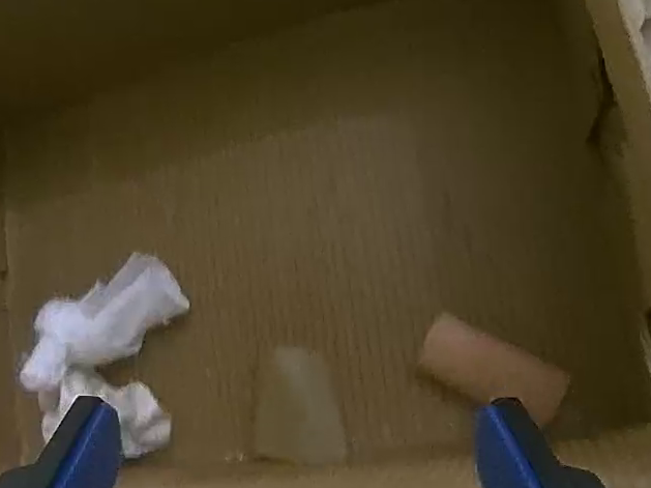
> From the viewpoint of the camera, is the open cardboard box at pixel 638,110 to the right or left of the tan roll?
Right.
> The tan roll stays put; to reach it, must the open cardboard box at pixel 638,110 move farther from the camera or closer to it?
Farther.
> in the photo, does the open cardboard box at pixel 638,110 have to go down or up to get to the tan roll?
Down.
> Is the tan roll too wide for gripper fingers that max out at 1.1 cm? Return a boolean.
True
